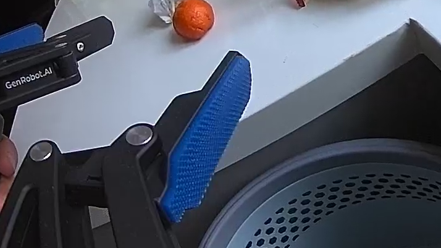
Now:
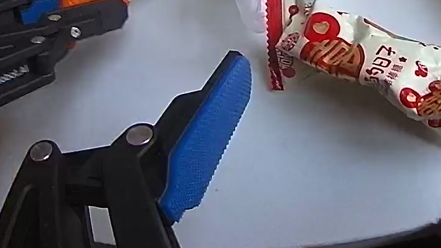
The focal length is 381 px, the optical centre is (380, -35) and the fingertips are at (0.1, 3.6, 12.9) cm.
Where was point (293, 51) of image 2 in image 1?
out of view
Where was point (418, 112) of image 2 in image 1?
out of view
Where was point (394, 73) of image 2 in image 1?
out of view
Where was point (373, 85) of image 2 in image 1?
out of view
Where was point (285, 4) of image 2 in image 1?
out of view
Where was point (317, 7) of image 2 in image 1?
out of view
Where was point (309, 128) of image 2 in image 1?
[325, 14]
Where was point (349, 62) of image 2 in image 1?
out of view
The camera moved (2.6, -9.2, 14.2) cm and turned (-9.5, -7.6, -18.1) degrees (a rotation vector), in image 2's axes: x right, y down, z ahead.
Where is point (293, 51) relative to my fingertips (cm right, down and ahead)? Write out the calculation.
Match in image 1: out of view, so can't triangulate
Depth ≈ 15.7 cm
Right of the camera = (x − centre x) × depth / focal length = (293 − 380) × 15.7 / 381 = -3.6 cm
Down from the camera = (y − centre y) × depth / focal length = (51 − (-35)) × 15.7 / 381 = 3.5 cm
Offset = (right, down, depth) − fingertips = (-3.6, 3.5, 15.7) − (0.1, 3.6, 12.9) = (-3.7, -0.1, 2.8) cm
Between the fingers? no
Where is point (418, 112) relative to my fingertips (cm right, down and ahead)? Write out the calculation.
Match in image 1: out of view, so can't triangulate
Depth ≈ 12.9 cm
Right of the camera ≈ 1.4 cm
Down from the camera ≈ 5.3 cm
Offset = (right, down, depth) − fingertips = (1.4, 5.3, 12.9) − (0.1, 3.6, 12.9) = (1.3, 1.7, 0.0) cm
Between the fingers? maybe
